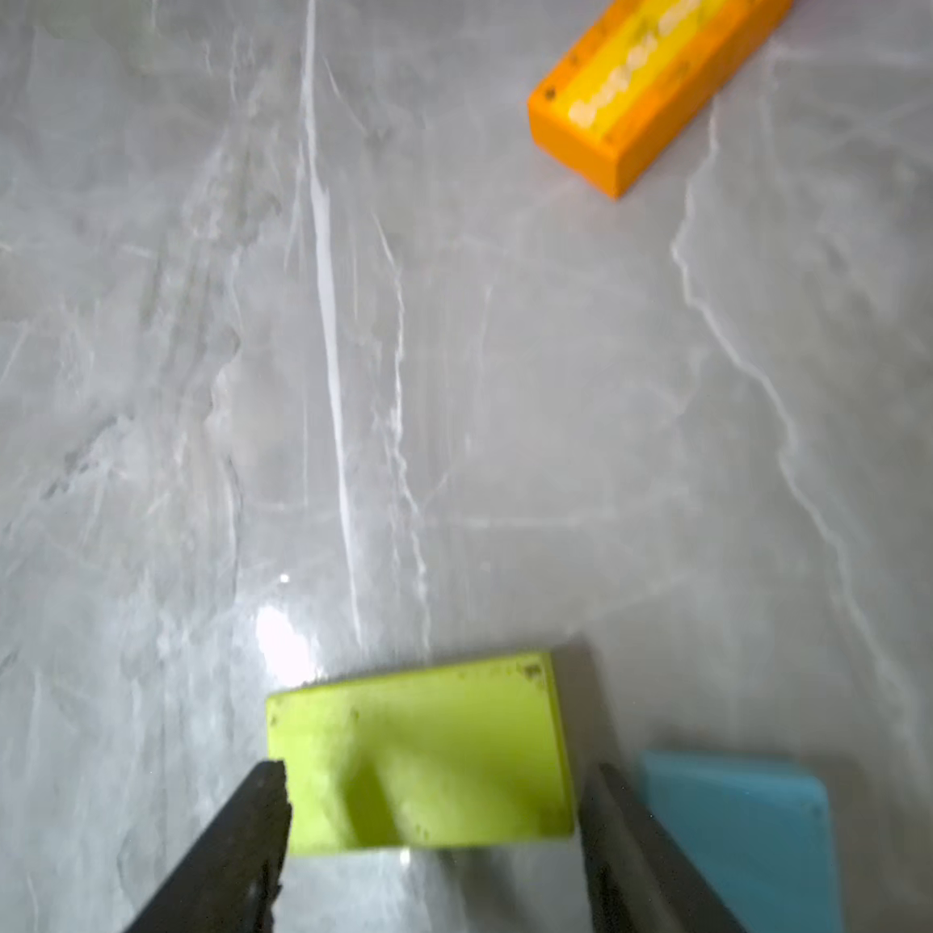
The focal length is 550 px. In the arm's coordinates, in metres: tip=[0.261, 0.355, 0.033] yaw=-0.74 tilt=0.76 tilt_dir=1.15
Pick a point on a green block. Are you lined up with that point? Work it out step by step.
Green block: pixel (418, 757)
Going straight down, the gripper lands at: (451, 781)
Gap right in the image ≈ -0.006 m
Gap up in the image ≈ 0.004 m
Image right, in the arm's axes = (cos(yaw), sin(yaw)) = (cos(-0.74), sin(-0.74)) = (0.738, -0.674)
Image up, in the arm's axes = (-sin(yaw), cos(yaw)) = (0.674, 0.738)
Move = gap right × image right + gap up × image up = -0.006 × (0.738, -0.674) + 0.004 × (0.674, 0.738) = (-0.002, 0.007) m
Target = tip + move = (0.261, 0.355) + (-0.002, 0.007) = (0.259, 0.362) m
Distance to move = √((-0.002)² + 0.007²) = 0.007 m
Lined up (within 0.02 m)? 0.007 < 0.02, so yes
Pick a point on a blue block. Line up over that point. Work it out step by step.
Blue block: pixel (745, 832)
Going straight down, the gripper lands at: (451, 781)
Gap right in the image ≈ 0.051 m
Gap up in the image ≈ -0.004 m
Image right, in the arm's axes = (cos(yaw), sin(yaw)) = (cos(-0.74), sin(-0.74)) = (0.738, -0.674)
Image up, in the arm's axes = (-sin(yaw), cos(yaw)) = (0.674, 0.738)
Move = gap right × image right + gap up × image up = 0.051 × (0.738, -0.674) + (-0.004) × (0.674, 0.738) = (0.035, -0.037) m
Target = tip + move = (0.261, 0.355) + (0.035, -0.037) = (0.296, 0.318) m
Distance to move = √(0.035² + (-0.037)²) = 0.051 m
Lined up before the move (within 0.02 m)? 0.051 ≥ 0.02, so no
